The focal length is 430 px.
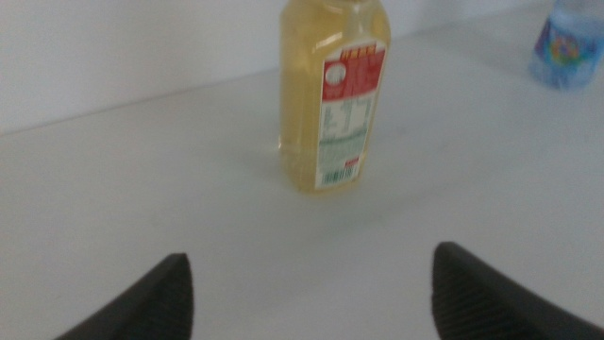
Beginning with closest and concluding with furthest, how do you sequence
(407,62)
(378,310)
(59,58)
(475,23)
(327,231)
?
(378,310) → (327,231) → (59,58) → (407,62) → (475,23)

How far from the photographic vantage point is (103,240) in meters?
0.294

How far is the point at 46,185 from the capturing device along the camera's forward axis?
328 mm

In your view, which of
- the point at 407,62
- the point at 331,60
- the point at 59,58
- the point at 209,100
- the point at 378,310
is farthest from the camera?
the point at 407,62

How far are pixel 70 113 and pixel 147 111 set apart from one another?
67 mm

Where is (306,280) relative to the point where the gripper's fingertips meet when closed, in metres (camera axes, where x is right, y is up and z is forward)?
(-0.004, -0.042, 0.159)

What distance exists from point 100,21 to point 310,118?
0.664ft

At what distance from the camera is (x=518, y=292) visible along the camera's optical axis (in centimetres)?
8.8

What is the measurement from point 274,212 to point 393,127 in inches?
5.82

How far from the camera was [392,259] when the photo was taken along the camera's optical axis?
0.291 metres

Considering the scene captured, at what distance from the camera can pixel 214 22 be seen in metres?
0.389

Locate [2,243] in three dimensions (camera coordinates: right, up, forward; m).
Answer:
(-0.206, -0.048, 0.290)

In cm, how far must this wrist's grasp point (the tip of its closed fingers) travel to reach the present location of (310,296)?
15.9

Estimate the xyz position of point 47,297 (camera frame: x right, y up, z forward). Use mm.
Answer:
(-159, -77, 263)

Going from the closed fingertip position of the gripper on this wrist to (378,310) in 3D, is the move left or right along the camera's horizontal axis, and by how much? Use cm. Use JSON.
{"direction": "right", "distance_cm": 4.1}

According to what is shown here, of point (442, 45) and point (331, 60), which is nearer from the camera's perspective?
point (331, 60)

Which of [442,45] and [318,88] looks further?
[442,45]

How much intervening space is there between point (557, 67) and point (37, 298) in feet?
1.580

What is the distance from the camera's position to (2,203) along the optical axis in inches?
12.39

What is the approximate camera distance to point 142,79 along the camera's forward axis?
39.5 cm

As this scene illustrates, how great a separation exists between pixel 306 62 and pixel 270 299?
0.479ft

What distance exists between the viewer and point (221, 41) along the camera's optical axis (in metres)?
0.404

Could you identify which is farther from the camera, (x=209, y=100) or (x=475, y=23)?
(x=475, y=23)

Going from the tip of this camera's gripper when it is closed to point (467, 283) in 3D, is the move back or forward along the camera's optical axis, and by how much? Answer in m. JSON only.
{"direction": "back", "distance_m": 0.023}

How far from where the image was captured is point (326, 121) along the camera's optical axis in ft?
0.895

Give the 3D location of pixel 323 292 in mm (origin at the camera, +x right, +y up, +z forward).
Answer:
(11, -76, 272)

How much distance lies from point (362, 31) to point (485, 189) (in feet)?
0.580
